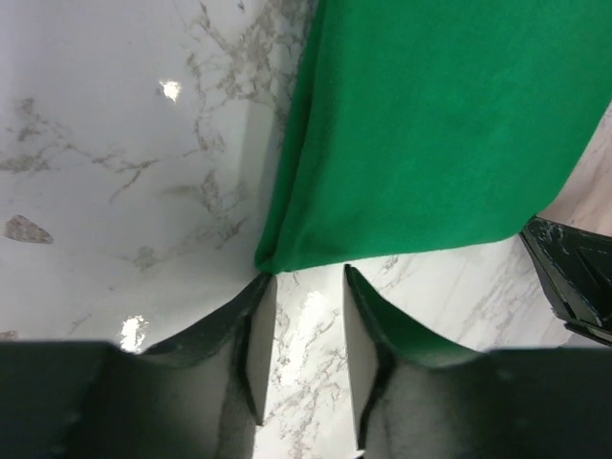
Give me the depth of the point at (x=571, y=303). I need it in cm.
25.9 centimetres

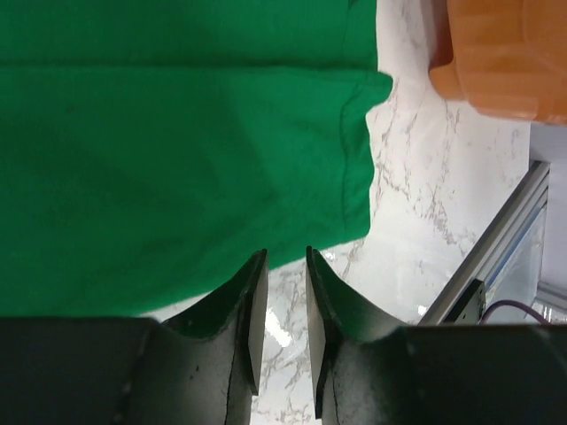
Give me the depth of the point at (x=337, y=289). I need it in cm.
9.9 centimetres

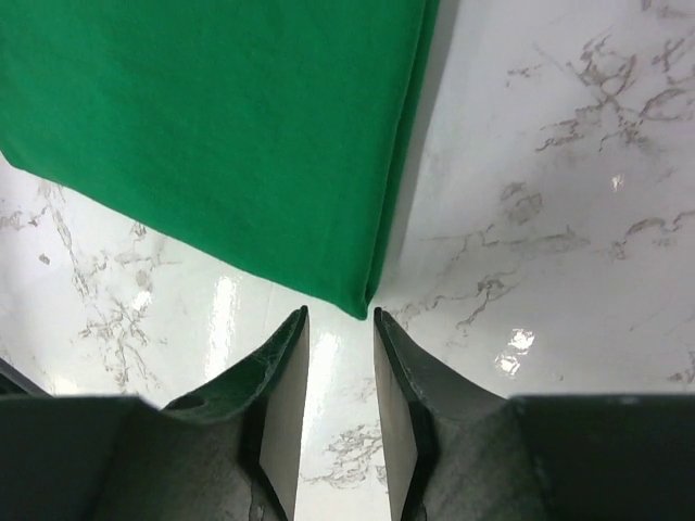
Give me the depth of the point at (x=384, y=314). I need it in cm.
14.1 centimetres

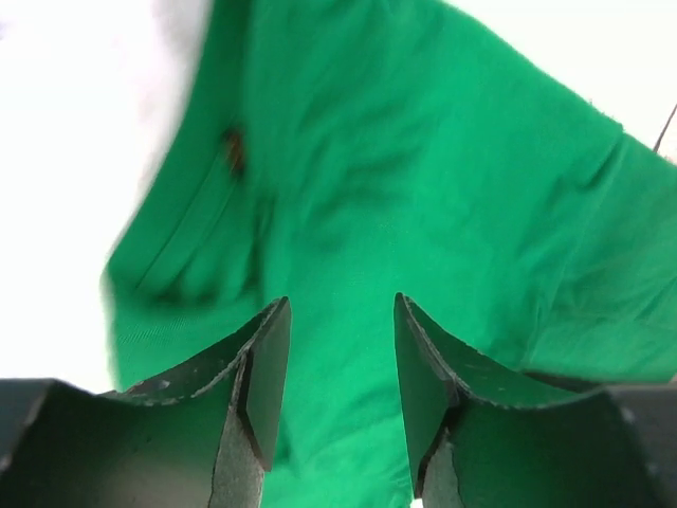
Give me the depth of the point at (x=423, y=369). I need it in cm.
9.7 centimetres

